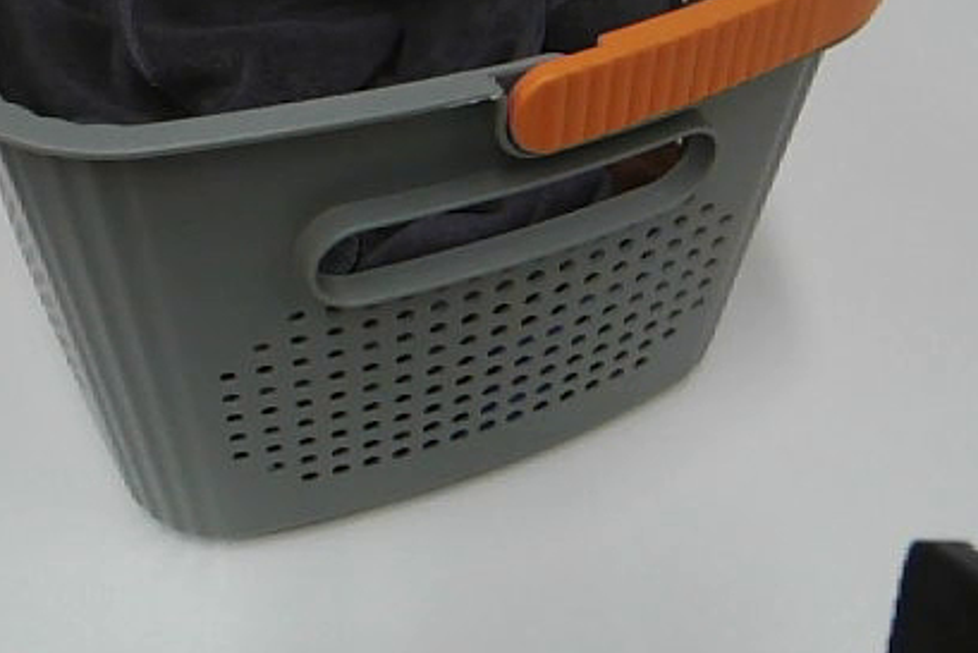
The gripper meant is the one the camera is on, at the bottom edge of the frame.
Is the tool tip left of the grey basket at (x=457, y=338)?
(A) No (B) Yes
(B) Yes
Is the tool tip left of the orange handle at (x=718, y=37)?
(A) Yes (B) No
(A) Yes
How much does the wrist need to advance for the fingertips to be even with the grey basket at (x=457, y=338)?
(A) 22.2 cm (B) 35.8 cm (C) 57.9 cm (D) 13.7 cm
(A) 22.2 cm
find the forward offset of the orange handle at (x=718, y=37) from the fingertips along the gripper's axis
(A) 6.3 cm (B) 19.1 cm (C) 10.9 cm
(B) 19.1 cm
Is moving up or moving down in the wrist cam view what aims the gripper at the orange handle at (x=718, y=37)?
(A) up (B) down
(A) up
